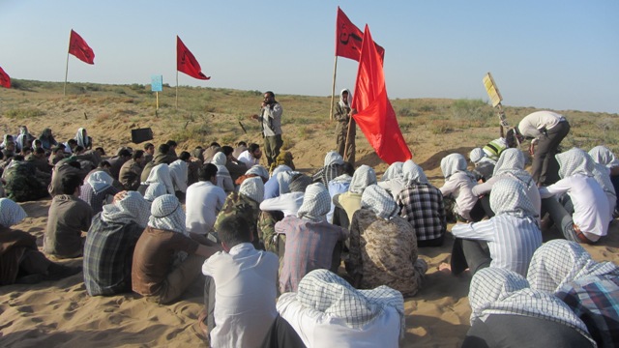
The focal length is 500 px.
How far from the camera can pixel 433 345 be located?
3.48 meters

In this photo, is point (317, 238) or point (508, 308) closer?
point (508, 308)

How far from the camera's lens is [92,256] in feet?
14.6

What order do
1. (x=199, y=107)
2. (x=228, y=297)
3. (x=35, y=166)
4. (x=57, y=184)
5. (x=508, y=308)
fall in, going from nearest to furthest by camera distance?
(x=508, y=308) < (x=228, y=297) < (x=57, y=184) < (x=35, y=166) < (x=199, y=107)

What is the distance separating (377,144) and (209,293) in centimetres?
531

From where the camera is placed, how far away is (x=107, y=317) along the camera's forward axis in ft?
13.6

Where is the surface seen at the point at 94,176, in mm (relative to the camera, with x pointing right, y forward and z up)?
(-2850, 6645, -32)

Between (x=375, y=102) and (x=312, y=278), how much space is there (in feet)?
20.5

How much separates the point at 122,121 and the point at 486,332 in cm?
1791

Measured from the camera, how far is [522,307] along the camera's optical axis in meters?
2.22

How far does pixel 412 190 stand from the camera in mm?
5160

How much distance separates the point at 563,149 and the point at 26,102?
24.9 m

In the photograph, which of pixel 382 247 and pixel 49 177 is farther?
pixel 49 177

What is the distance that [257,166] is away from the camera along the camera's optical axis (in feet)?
23.5

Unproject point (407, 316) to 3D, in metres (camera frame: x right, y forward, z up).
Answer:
(0.77, 3.94, -1.12)

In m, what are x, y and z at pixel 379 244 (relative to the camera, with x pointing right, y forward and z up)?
(0.56, 4.04, -0.56)

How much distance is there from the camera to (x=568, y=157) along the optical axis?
5164 millimetres

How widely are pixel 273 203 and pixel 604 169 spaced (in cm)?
373

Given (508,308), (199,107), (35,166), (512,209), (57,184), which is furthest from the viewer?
(199,107)

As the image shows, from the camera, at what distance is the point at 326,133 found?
1353cm

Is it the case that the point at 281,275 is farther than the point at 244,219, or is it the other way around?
the point at 281,275

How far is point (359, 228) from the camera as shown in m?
4.14

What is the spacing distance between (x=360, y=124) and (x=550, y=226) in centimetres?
358
